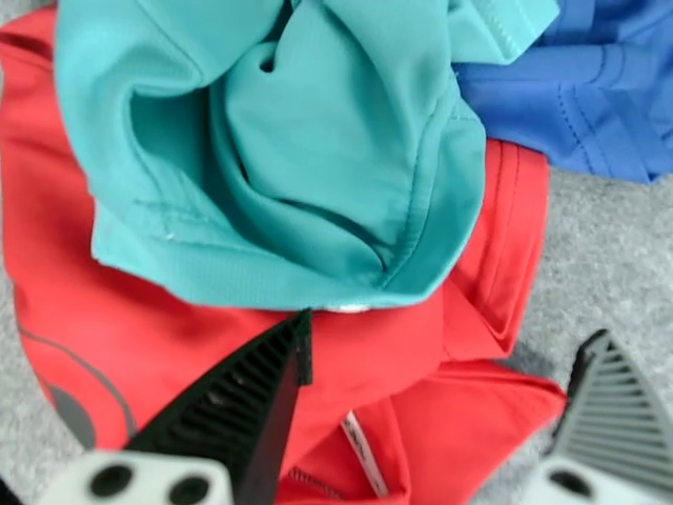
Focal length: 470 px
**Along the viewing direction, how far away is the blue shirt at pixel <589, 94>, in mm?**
169 mm

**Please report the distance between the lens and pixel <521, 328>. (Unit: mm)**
187 mm

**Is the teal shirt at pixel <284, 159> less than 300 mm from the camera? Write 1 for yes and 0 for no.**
1

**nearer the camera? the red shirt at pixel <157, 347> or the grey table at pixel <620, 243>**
the red shirt

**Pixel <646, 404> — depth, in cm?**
8.9 cm

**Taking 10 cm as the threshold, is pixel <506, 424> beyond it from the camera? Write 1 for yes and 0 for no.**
1

